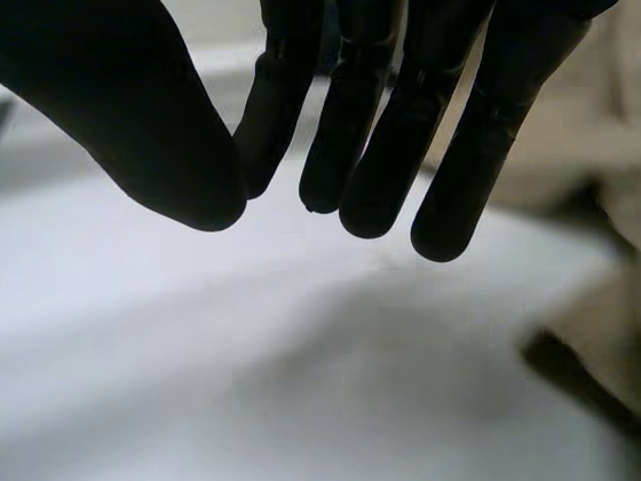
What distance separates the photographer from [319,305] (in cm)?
30.0

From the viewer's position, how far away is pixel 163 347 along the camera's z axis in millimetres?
275

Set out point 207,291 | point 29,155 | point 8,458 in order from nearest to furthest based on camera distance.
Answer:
1. point 8,458
2. point 207,291
3. point 29,155

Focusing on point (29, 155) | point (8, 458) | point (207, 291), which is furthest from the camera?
point (29, 155)

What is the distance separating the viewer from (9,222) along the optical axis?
36.8cm

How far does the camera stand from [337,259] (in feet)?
1.08

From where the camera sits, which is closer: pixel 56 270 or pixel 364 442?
pixel 364 442

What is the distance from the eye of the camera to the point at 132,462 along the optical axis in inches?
8.84

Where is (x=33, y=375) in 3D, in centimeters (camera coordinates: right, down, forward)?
(-17.4, 8.1, 26.3)

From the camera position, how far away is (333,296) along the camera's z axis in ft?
1.00

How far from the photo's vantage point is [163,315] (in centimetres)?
29.3

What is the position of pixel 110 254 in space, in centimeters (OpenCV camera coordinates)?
(-16.0, 1.1, 33.7)

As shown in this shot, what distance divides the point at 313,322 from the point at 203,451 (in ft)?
0.33

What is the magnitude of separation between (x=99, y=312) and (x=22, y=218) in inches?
5.74

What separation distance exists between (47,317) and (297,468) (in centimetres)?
19.6

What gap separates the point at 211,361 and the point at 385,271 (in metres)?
0.13

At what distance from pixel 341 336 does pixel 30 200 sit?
0.31m

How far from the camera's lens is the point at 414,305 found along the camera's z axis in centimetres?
29.9

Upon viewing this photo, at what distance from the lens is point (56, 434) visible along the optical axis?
0.23m

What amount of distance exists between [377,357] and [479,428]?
0.07 metres

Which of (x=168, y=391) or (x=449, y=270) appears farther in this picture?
(x=449, y=270)

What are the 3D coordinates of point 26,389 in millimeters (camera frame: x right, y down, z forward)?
(-173, 88, 254)
